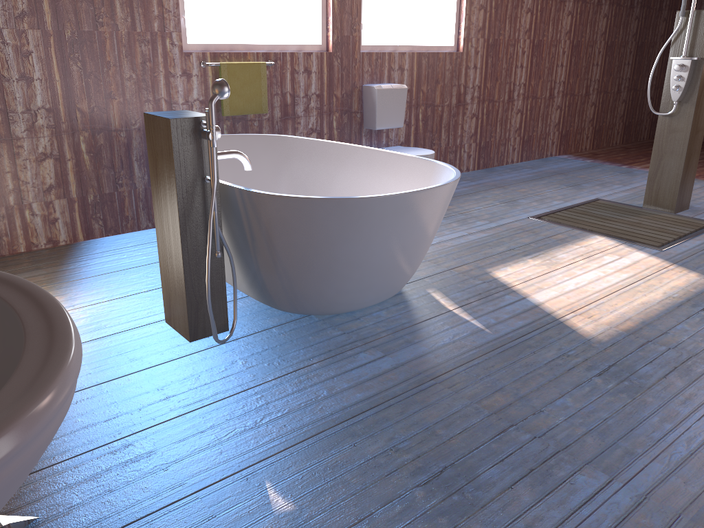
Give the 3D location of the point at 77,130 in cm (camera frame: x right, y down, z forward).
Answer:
(-171, -83, 380)

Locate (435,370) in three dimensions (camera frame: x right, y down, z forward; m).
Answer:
(0.34, 0.43, 2.45)

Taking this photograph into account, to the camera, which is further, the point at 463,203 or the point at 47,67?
the point at 463,203

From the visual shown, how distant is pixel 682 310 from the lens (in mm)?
3024

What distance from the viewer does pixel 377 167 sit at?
3533 mm

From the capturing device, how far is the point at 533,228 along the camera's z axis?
4351mm

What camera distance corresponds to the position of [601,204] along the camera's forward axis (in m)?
4.99

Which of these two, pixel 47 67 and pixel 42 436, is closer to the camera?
pixel 42 436

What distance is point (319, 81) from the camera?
15.8 ft

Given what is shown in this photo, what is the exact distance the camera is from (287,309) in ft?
9.44

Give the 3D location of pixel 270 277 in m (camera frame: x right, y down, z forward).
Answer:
(-0.37, 0.06, 2.75)

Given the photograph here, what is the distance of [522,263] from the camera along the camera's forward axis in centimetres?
365

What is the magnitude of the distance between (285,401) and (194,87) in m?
2.75

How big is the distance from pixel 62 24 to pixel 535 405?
11.0ft

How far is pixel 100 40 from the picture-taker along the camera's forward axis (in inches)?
147

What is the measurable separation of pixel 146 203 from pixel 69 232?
53cm

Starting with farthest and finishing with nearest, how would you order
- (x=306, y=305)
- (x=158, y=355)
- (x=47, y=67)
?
(x=47, y=67), (x=306, y=305), (x=158, y=355)

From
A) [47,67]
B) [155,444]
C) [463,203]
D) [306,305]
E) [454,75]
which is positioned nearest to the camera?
[155,444]

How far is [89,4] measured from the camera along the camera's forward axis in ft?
12.0

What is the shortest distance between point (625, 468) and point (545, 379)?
0.54m

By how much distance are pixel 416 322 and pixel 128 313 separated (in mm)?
1384

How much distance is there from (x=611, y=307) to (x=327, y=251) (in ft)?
4.93

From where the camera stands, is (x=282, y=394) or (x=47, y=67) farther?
(x=47, y=67)
